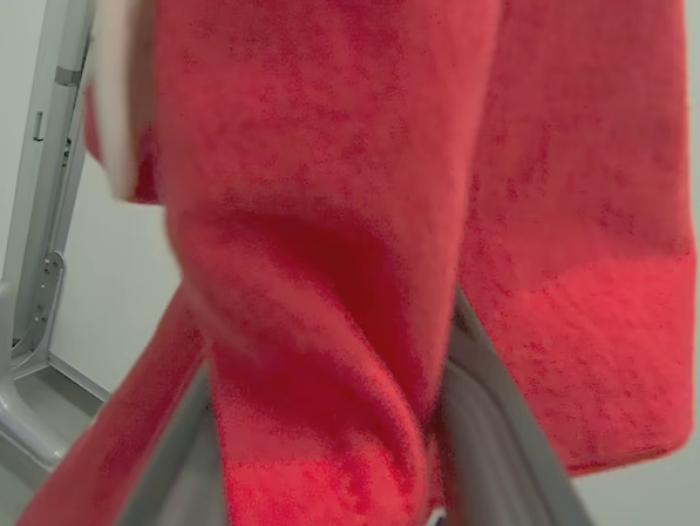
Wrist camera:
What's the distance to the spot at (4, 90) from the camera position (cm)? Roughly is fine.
Depth: 56 cm.

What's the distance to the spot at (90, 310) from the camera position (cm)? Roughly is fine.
Depth: 81 cm.

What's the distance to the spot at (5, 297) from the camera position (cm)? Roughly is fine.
Depth: 68 cm.

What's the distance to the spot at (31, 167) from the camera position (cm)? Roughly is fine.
Depth: 64 cm.

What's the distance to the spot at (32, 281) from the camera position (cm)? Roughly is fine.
Depth: 80 cm.

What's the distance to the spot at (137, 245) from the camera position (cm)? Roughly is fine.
Depth: 76 cm.

